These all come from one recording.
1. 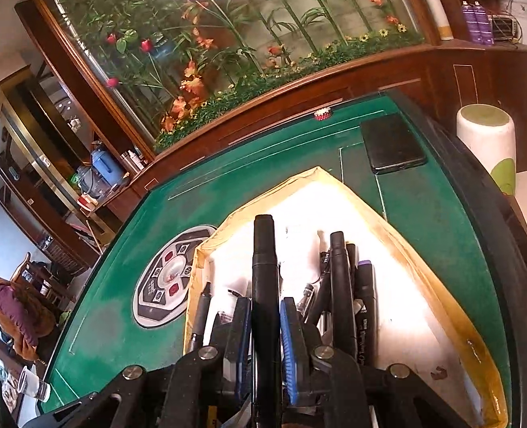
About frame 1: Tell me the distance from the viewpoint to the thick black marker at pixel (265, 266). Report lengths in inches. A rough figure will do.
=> It's roughly 5 inches from the lens.
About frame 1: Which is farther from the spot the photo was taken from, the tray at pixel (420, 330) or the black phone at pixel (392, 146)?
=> The black phone is farther.
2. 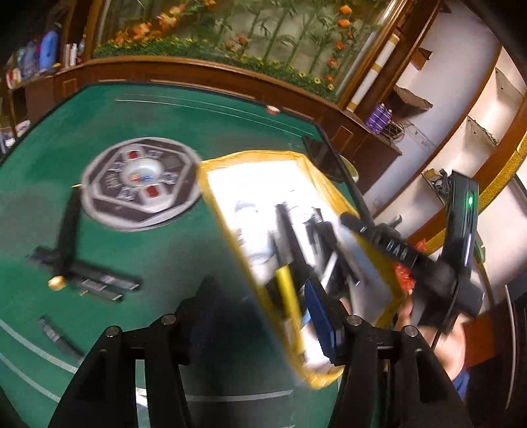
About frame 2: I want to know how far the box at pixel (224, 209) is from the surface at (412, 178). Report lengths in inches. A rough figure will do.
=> approx 48 inches
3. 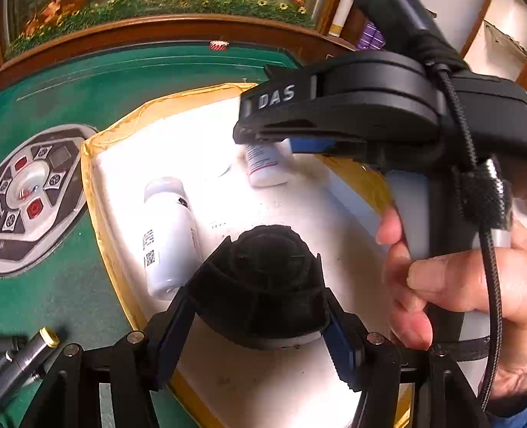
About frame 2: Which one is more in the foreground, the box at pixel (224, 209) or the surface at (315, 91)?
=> The box at pixel (224, 209) is nearer.
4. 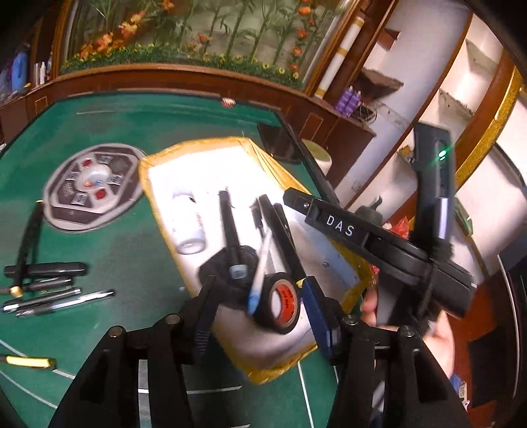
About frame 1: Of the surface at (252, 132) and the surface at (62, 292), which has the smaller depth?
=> Should be the surface at (252, 132).
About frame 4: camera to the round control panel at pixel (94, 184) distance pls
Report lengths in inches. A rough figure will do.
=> Approximately 8 inches.
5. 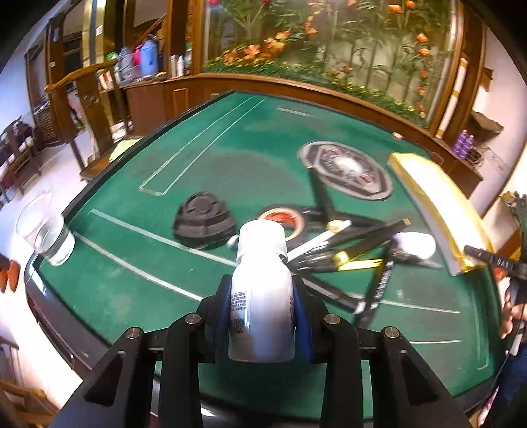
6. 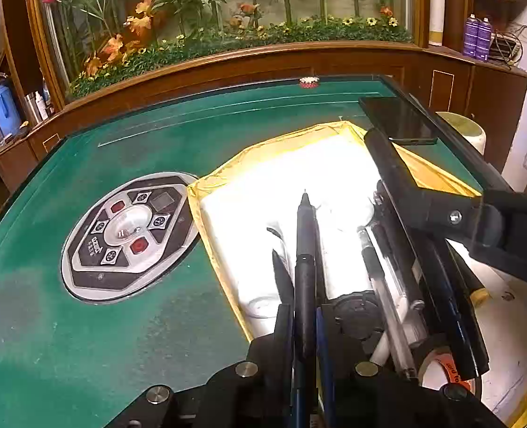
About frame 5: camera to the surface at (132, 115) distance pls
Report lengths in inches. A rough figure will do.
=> Approximately 50 inches.
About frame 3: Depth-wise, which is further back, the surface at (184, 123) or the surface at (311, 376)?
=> The surface at (184, 123) is farther.
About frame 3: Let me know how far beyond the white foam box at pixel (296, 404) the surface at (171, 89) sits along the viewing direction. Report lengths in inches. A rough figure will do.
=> About 7 inches.
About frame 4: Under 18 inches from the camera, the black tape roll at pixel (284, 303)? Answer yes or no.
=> Yes.
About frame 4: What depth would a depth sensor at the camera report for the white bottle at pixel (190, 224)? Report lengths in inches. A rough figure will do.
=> 8 inches or so.
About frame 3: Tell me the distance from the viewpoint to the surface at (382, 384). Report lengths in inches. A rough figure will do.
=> The camera is 2 inches from the surface at (382, 384).
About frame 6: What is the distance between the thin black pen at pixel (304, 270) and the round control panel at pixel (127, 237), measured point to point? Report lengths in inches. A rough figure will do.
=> Just about 9 inches.
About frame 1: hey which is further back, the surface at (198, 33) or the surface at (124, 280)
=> The surface at (198, 33), I'd say.
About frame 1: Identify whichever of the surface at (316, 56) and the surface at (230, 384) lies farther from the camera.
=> The surface at (316, 56) is farther.
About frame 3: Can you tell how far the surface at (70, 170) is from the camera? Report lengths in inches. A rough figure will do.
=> Around 7 inches.
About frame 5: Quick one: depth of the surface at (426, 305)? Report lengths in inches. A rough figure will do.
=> The depth is 7 inches.
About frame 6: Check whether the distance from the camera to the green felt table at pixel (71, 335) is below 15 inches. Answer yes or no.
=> Yes.
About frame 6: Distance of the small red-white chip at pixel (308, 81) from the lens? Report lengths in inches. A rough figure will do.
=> I'd say 21 inches.
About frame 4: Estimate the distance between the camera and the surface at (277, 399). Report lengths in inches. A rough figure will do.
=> 6 inches from the camera.
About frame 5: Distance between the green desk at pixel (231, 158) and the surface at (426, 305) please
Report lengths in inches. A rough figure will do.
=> Around 14 inches, point to point.
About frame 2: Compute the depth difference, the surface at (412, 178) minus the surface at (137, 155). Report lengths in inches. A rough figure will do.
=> Close to 26 inches.
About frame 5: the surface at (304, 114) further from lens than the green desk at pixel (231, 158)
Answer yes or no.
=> Yes.
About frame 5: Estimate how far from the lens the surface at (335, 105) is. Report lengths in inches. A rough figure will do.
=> Roughly 42 inches.
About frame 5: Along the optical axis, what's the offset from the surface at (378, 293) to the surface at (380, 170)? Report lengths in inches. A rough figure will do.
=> The gap is 8 inches.
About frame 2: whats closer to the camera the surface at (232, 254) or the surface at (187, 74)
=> the surface at (232, 254)
